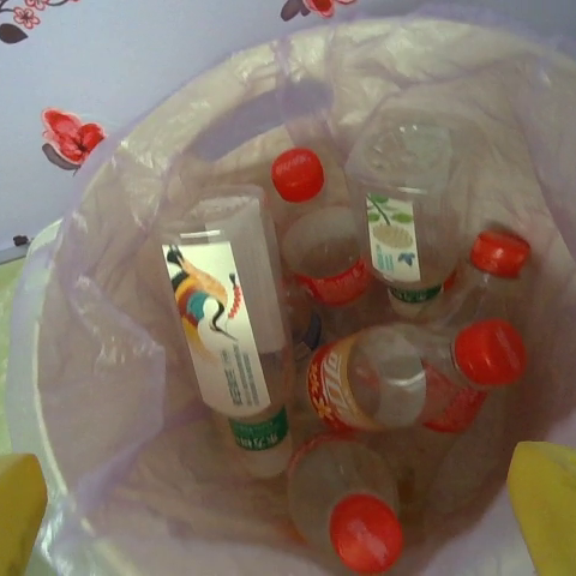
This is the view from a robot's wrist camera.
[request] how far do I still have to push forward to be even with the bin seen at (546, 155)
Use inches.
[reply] Roughly 4.6 inches ahead of the tips.
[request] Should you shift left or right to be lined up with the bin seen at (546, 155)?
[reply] Right!
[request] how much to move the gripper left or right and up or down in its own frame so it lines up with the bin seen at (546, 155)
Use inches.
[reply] Move 4.2 inches right and 1.7 inches up.
